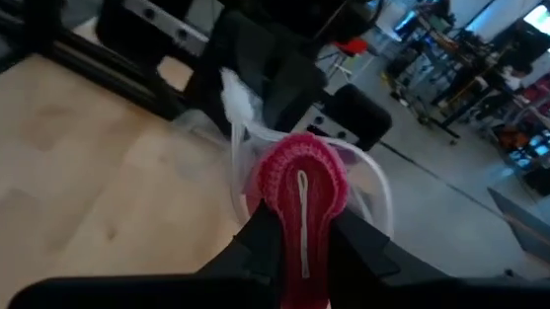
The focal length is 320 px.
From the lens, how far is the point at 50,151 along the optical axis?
0.416 metres

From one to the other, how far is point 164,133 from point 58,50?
0.709 ft

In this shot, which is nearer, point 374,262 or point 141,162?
point 374,262

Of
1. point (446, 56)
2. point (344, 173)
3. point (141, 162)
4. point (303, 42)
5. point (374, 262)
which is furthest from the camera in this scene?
point (446, 56)

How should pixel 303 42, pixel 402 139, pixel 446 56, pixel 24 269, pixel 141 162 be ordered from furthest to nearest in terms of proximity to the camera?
pixel 446 56, pixel 402 139, pixel 141 162, pixel 24 269, pixel 303 42

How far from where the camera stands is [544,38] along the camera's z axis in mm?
3470

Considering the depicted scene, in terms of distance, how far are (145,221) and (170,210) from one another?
4.0 cm

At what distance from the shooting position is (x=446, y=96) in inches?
168.57

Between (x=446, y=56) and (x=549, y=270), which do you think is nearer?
(x=549, y=270)

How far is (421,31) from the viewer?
14.781 ft

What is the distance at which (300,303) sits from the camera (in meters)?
0.091

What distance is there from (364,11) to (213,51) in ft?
0.325

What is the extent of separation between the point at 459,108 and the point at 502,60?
0.752 metres

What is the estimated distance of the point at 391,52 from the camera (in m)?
4.737

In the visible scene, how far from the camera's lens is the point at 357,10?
198 millimetres

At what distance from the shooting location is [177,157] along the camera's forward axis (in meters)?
0.528

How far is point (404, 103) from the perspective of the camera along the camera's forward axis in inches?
169.91

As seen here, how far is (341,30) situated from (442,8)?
17.432 feet

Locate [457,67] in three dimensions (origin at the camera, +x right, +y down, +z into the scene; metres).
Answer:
(2.360, -1.123, 4.154)

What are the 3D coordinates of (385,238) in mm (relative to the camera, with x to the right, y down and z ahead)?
(26, 20, 75)

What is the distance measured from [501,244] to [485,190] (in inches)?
37.63

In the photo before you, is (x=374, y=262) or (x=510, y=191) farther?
(x=510, y=191)

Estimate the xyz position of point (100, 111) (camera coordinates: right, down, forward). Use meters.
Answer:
(-0.277, -0.069, 0.501)
